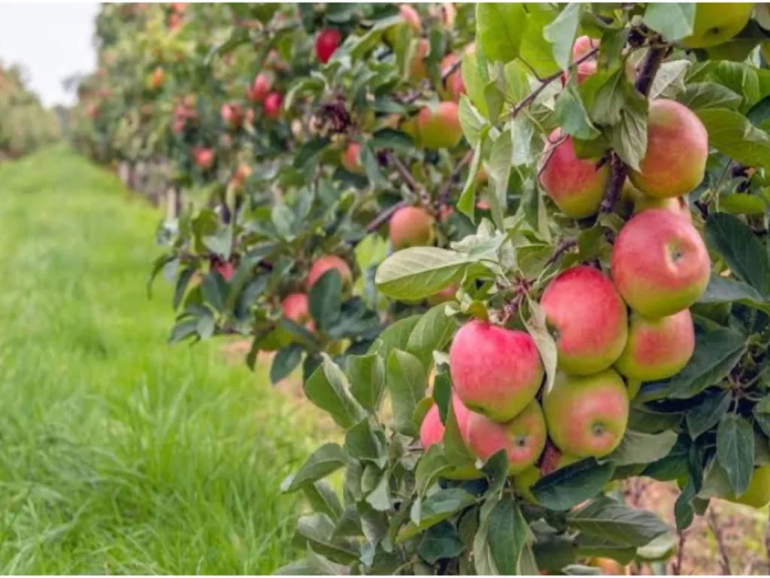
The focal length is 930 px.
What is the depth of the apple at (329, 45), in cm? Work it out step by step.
Edges: (338, 30), (317, 59)
True span ≈ 6.4 cm
Apparent span = √((338 - 317)² + (59 - 30)²) = 36 px
Distance = focal length × true span / apparent span = 930 × 6.4 / 36 = 165.3 cm
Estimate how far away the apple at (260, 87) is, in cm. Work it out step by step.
Edges: (260, 72), (260, 101)
True span ≈ 7.4 cm
Apparent span = 101 - 72 = 29 px
Distance = focal length × true span / apparent span = 930 × 7.4 / 29 = 237.3 cm
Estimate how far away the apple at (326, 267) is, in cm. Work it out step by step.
Edges: (305, 281), (351, 275)
True span ≈ 7.3 cm
Apparent span = √((351 - 305)² + (281 - 275)²) = 46 px
Distance = focal length × true span / apparent span = 930 × 7.3 / 46 = 147.6 cm
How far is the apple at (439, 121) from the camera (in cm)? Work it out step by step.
Edges: (438, 101), (438, 148)
True span ≈ 7.3 cm
Apparent span = 148 - 101 = 47 px
Distance = focal length × true span / apparent span = 930 × 7.3 / 47 = 144.4 cm
